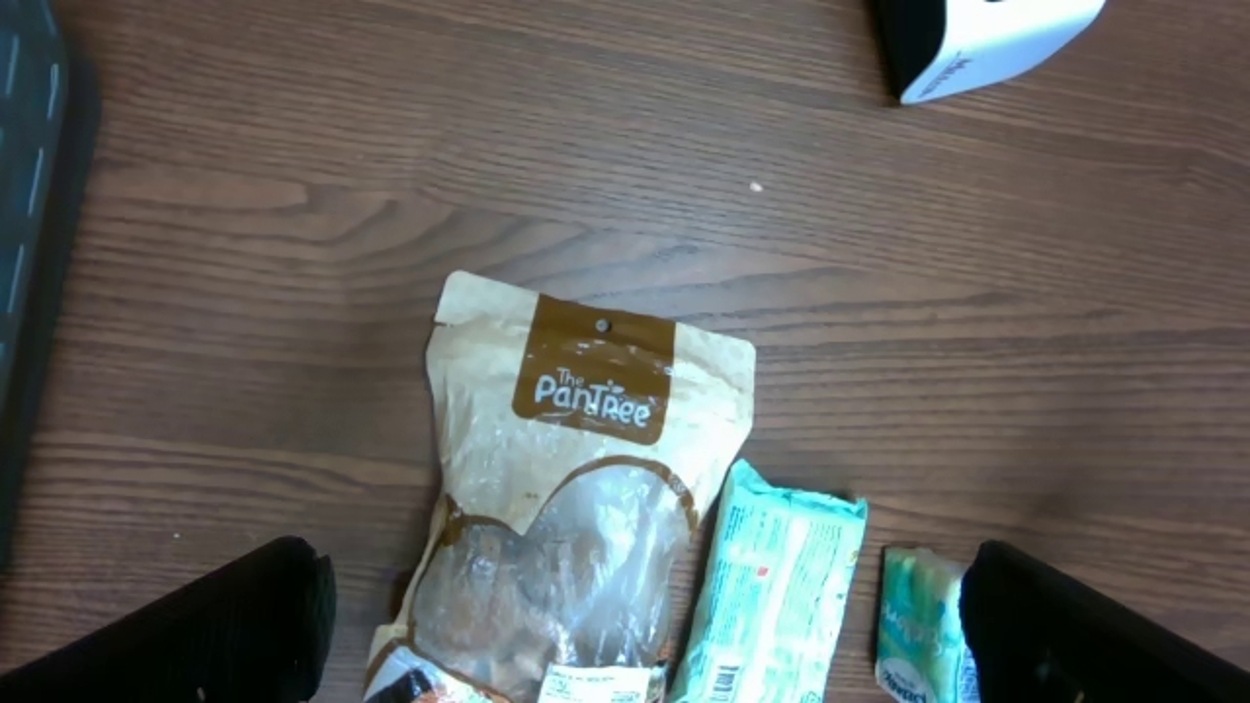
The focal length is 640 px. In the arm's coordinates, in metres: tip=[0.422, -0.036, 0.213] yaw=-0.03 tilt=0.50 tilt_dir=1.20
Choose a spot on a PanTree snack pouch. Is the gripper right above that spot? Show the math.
PanTree snack pouch: at (596, 399)
Going straight down, the gripper lands at: (546, 433)
Gap right in the picture: about 0.023 m
Gap up in the picture: about 0.015 m
Picture right, in the arm's axes = (cos(yaw), sin(yaw)) = (cos(-0.03), sin(-0.03)) = (1.000, -0.030)
Picture up, in the arm's axes = (-sin(yaw), cos(yaw)) = (0.030, 1.000)
Move = gap right * picture right + gap up * picture up = 0.023 * (1.000, -0.030) + 0.015 * (0.030, 1.000) = (0.023, 0.014) m
Goal = tip + move = (0.422, -0.036) + (0.023, 0.014) = (0.445, -0.022) m
Length of the move = sqrt(0.023^2 + 0.014^2) = 0.027 m
Lined up (within 0.02 m)? 0.027 >= 0.02, so no
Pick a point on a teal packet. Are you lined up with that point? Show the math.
Teal packet: at (770, 608)
Going straight down, the gripper lands at: (546, 433)
Gap right in the picture: about 0.110 m
Gap up in the picture: about -0.087 m
Picture right, in the arm's axes = (cos(yaw), sin(yaw)) = (cos(-0.03), sin(-0.03)) = (1.000, -0.030)
Picture up, in the arm's axes = (-sin(yaw), cos(yaw)) = (0.030, 1.000)
Move = gap right * picture right + gap up * picture up = 0.110 * (1.000, -0.030) + (-0.087) * (0.030, 1.000) = (0.107, -0.090) m
Goal = tip + move = (0.422, -0.036) + (0.107, -0.090) = (0.529, -0.126) m
Length of the move = sqrt(0.107^2 + (-0.090)^2) = 0.140 m
Lined up (within 0.02 m)? 0.140 >= 0.02, so no
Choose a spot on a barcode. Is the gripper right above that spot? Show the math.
Barcode: at (727, 672)
Going straight down, the gripper lands at: (546, 433)
Gap right in the picture: about 0.089 m
Gap up in the picture: about -0.116 m
Picture right, in the arm's axes = (cos(yaw), sin(yaw)) = (cos(-0.03), sin(-0.03)) = (1.000, -0.030)
Picture up, in the arm's axes = (-sin(yaw), cos(yaw)) = (0.030, 1.000)
Move = gap right * picture right + gap up * picture up = 0.089 * (1.000, -0.030) + (-0.116) * (0.030, 1.000) = (0.086, -0.119) m
Goal = tip + move = (0.422, -0.036) + (0.086, -0.119) = (0.508, -0.155) m
Length of the move = sqrt(0.086^2 + (-0.119)^2) = 0.147 m
Lined up (within 0.02 m)? 0.147 >= 0.02, so no
